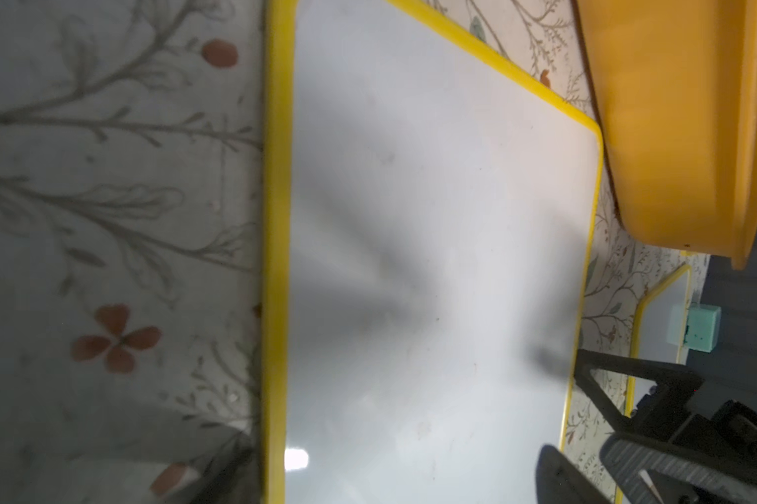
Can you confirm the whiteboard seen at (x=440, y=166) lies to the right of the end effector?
Yes

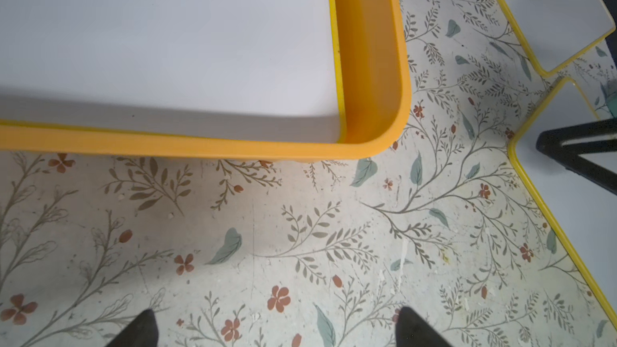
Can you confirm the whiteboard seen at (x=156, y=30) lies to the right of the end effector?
No

